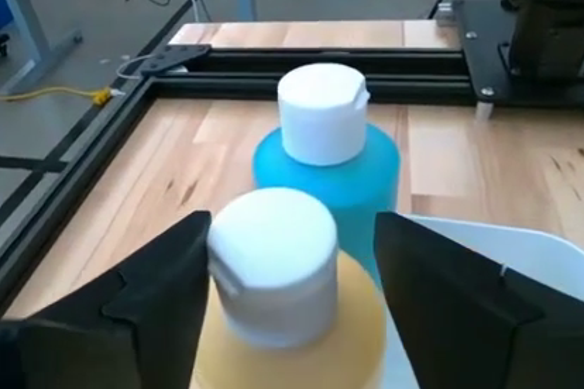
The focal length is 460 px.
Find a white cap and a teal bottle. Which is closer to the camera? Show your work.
White cap: at (271, 238), depth ≈ 9.3 cm
Teal bottle: at (327, 157), depth ≈ 14.0 cm
Comparison: 9.3 < 14.0
Closer to the camera: white cap
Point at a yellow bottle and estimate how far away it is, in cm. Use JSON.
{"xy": [294, 334], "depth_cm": 9.3}
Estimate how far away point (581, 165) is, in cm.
33.1
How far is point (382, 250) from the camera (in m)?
0.101
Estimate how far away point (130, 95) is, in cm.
44.6
